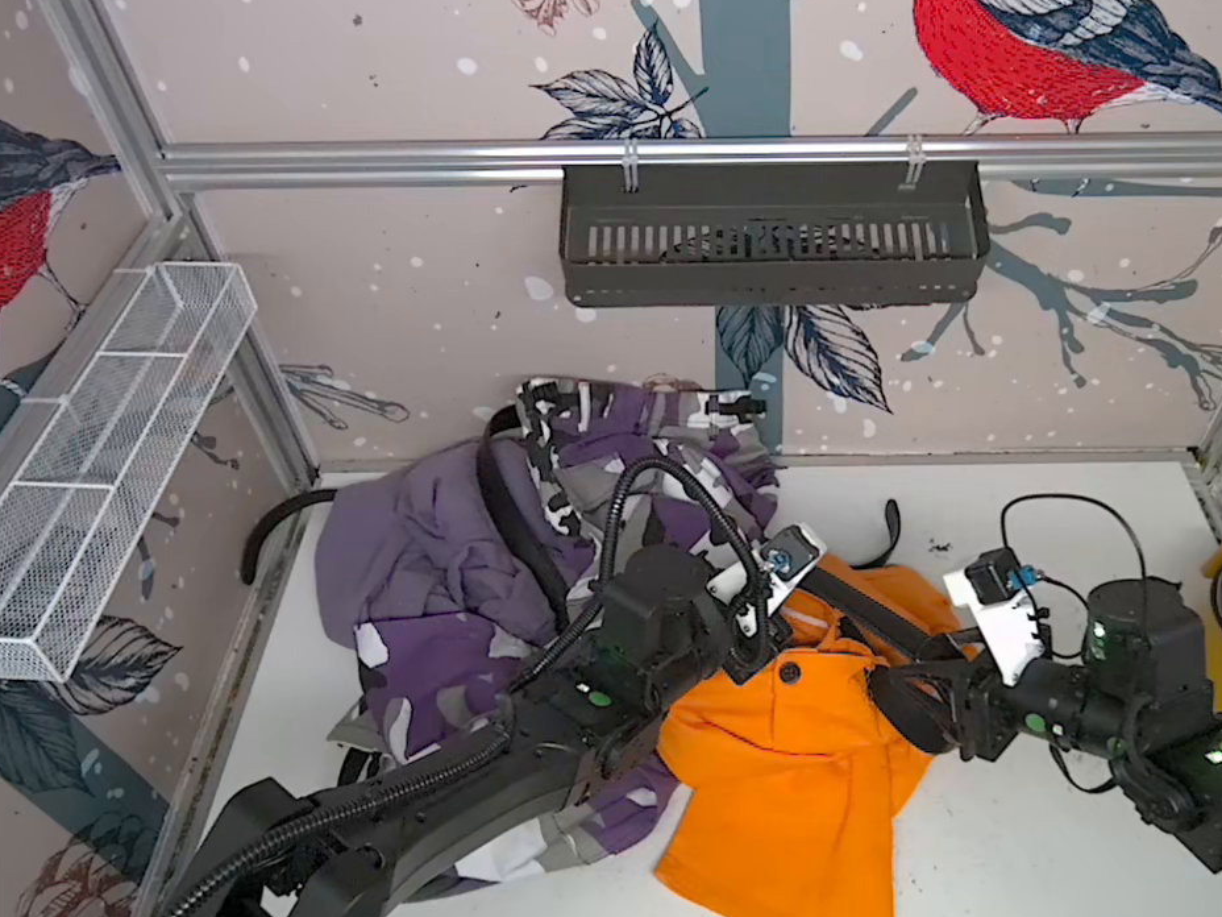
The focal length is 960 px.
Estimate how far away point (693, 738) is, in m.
0.884
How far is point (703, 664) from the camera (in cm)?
71.4
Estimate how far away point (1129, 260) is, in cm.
107.1
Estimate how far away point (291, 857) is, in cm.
48.7
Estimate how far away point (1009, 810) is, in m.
0.936
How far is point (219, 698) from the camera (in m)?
1.073
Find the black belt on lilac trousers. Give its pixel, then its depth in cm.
(253, 542), 116.3 cm
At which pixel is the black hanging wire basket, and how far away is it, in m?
(634, 235), 0.958 m
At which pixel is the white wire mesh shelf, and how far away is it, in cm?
(145, 362), 89.1 cm
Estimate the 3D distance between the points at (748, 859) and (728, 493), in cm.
41.1
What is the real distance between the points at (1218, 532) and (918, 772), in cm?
55.3
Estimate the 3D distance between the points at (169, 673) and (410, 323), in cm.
46.1
